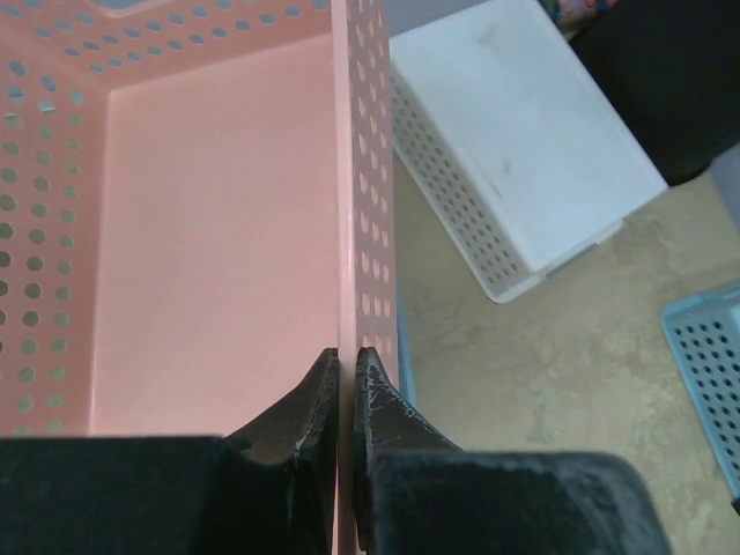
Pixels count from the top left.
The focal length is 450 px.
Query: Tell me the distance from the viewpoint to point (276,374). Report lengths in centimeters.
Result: around 22.5 cm
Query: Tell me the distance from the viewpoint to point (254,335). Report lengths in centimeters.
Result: around 23.3 cm
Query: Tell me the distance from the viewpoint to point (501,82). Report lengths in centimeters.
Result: around 44.4 cm
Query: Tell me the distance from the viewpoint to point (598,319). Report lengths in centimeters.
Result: around 49.7 cm
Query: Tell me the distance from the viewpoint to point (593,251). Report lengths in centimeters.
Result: around 51.6 cm
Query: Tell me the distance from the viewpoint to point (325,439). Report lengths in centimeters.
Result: around 7.6 cm
